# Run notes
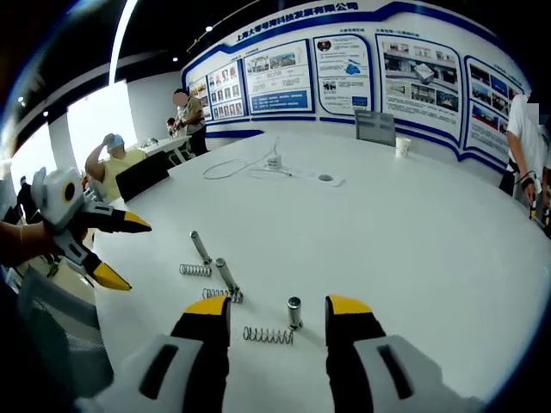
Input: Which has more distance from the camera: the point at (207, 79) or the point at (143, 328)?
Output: The point at (207, 79).
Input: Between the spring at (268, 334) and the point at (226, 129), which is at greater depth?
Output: The point at (226, 129).
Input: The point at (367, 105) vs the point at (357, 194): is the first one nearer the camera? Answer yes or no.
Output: No.
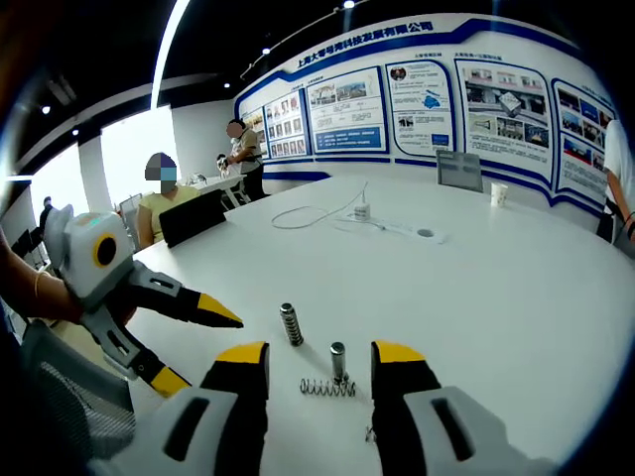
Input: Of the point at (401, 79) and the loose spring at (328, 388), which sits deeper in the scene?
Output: The point at (401, 79).
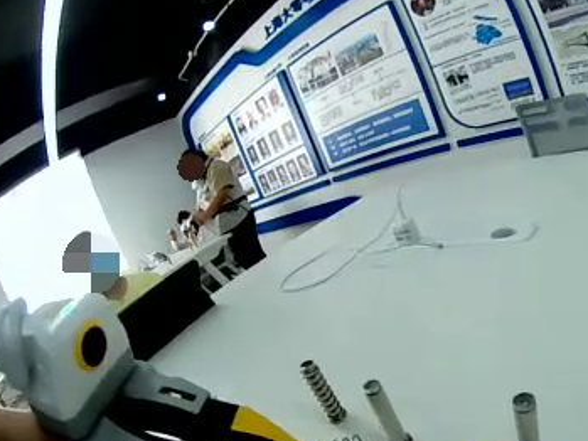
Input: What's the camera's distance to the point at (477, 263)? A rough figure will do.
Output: About 401 mm.
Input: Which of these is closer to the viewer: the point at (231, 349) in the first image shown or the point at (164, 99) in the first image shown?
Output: The point at (231, 349) in the first image shown.
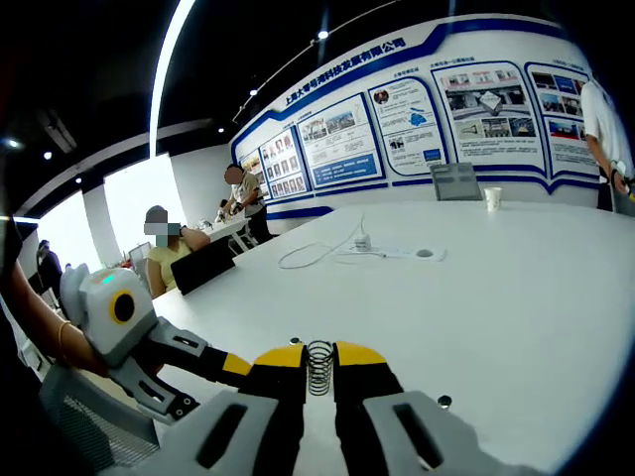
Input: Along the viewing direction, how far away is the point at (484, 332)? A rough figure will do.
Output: About 191 mm.
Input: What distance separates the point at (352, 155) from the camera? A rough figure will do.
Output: About 2389 mm.
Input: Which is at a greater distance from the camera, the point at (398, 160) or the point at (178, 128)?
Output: The point at (178, 128).
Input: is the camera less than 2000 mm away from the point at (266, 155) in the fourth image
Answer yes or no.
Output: No.
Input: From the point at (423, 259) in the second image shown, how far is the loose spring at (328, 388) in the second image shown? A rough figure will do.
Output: About 274 mm.
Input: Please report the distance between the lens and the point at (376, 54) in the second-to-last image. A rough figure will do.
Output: About 2355 mm.
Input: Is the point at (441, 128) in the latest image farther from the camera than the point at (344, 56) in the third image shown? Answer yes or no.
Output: No.
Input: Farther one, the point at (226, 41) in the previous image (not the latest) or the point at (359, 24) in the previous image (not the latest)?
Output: The point at (226, 41) in the previous image (not the latest).
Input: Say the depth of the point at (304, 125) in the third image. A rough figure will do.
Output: About 3196 mm.
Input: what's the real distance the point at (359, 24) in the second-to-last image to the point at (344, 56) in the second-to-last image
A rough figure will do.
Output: About 298 mm.
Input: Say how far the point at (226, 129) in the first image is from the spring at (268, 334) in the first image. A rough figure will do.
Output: About 3781 mm.
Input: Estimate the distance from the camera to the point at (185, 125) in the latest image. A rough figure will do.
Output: About 2956 mm.
